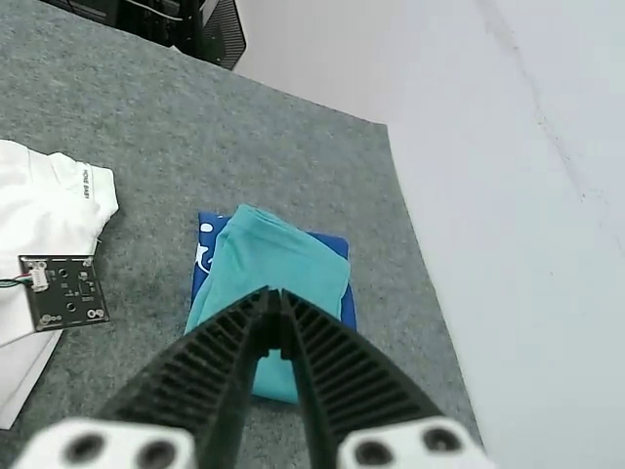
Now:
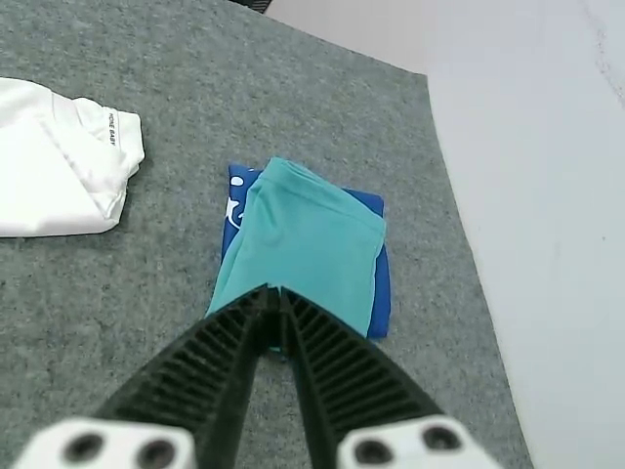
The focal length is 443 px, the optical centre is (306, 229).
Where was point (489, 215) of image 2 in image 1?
[449, 254]
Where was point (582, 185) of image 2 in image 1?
[529, 225]
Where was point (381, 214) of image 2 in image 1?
[345, 256]
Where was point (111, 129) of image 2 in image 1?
[85, 185]
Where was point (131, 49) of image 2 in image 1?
[105, 105]
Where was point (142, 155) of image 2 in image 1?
[115, 208]
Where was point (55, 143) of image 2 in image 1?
[29, 195]
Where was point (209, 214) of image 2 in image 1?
[179, 260]
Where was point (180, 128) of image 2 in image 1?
[151, 178]
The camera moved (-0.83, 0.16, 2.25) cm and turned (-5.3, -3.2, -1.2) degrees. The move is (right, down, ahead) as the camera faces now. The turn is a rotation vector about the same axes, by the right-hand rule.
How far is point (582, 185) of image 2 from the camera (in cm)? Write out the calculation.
Match in image 1: (529, 225)
Lens distortion: small
With the camera's turn undone = (529, 225) rotated by (5.3, 3.2, 1.2) degrees = (563, 188)
Shift in x = 563 - 582 = -19 px
Pixels from centre = 563 - 306 = 257 px
Depth = (focal length × move right - pixels from centre × move ahead) / shift = (443 × (-0.83) - 257 × 2.25) / (-19) = (-367.69 - 578.25) / (-19) = -945.94 / (-19) = 49.8 cm
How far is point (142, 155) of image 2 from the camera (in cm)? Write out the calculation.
Match in image 1: (115, 208)
Lens distortion: small
With the camera's turn undone = (115, 208) rotated by (5.3, 3.2, 1.2) degrees = (143, 164)
Shift in y = 164 - 155 = 9 px, too small to triangulate
Depth ≈ 38.0 cm
